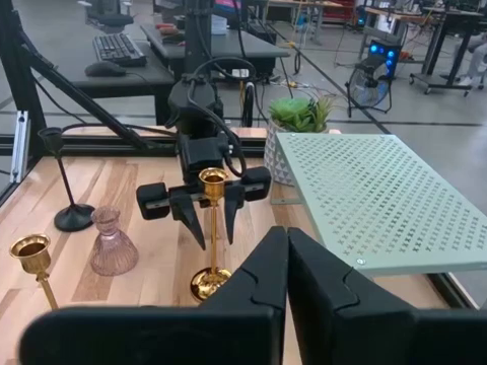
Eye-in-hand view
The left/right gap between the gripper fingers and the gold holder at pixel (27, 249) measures 9 in to the left.
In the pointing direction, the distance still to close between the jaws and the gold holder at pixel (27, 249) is 7 in.
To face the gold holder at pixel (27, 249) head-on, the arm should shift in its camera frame down.
